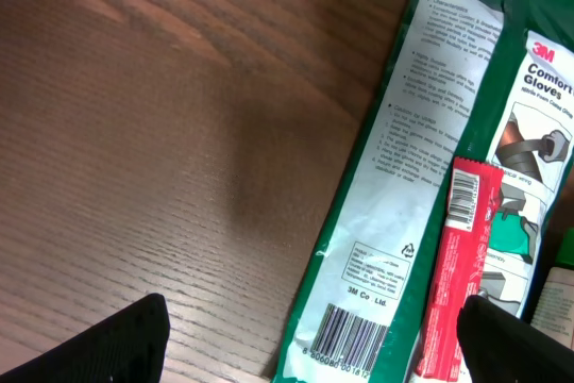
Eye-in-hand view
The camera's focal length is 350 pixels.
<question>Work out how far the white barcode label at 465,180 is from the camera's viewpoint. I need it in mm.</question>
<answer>~195 mm.</answer>
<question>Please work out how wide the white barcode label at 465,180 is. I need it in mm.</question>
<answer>~15 mm.</answer>
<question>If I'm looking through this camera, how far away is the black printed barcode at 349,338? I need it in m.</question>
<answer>~0.19 m.</answer>
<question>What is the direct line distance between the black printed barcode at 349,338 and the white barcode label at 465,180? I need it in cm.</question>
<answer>~11 cm.</answer>
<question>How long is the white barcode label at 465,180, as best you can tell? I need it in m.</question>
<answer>~0.03 m.</answer>
